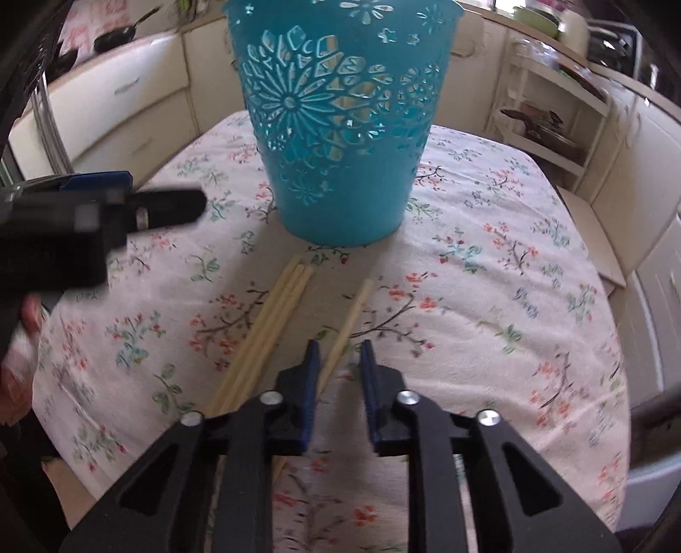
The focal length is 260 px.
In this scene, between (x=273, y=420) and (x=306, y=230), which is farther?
(x=306, y=230)

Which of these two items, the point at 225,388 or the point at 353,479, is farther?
the point at 225,388

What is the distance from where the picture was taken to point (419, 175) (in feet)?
0.757

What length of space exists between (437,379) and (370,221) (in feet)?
0.327

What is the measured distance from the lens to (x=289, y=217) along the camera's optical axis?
168mm

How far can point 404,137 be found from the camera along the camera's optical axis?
0.370 ft

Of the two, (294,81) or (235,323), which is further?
(235,323)

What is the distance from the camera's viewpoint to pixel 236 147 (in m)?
0.265

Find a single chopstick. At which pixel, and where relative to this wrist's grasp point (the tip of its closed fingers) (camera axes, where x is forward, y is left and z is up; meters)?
[350, 317], offset (0.013, -0.004, 0.018)

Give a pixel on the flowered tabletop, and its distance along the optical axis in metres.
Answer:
[490,272], 0.160 metres

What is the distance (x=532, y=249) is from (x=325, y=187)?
0.175m

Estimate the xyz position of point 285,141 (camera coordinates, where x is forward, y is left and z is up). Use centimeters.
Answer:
(11.3, 2.7, 7.1)

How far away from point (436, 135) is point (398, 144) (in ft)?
0.790

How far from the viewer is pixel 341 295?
0.151 metres

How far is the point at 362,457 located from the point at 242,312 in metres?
0.101

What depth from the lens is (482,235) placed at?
0.183 metres

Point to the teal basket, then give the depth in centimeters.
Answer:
[341,128], 10.1 centimeters

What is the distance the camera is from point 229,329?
136 millimetres

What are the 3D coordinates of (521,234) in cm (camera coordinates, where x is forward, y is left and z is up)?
(18.6, -15.8, 4.4)

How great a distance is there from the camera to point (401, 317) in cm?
14.2
